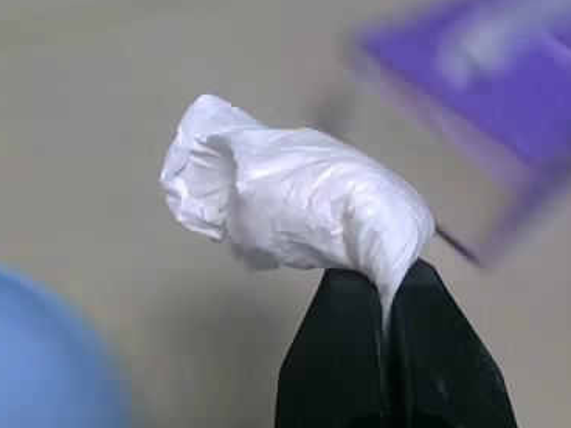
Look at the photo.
Q1. what is distance of the surface at [373, 424] to the camera
Round it.
A1. 0.08 meters.

Q2. What's the camera's distance to the surface at [427, 300]? Round it.
A2. Its depth is about 0.10 meters.

Q3. Say the depth of the surface at [320, 101]. Round it.
A3. Somewhere near 0.32 meters.

Q4. I want to know how far the surface at [442, 230] is from the camera. Round it.
A4. Roughly 0.26 meters.

Q5. Relative to the camera, is the crumpled white tissue at [287, 200] nearer than the surface at [93, 242]? True or false?
A5. True

Q6. Which one's nearer, the surface at [20, 314] or the surface at [382, 293]?
A6. The surface at [382, 293] is closest.

Q7. Please compute the straight-line distance between the surface at [442, 230] and the crumpled white tissue at [287, 200]. Round it.
A7. 0.16 meters or so.

